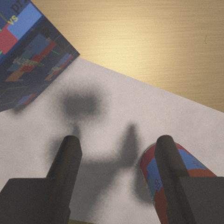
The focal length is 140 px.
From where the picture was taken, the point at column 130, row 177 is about 0.188 metres away.
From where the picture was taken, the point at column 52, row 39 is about 0.080 metres away.
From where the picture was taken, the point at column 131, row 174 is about 0.187 metres away.
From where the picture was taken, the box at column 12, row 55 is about 0.064 metres away.
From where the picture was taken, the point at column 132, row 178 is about 0.189 metres away.
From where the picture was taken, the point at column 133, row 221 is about 0.206 metres away.
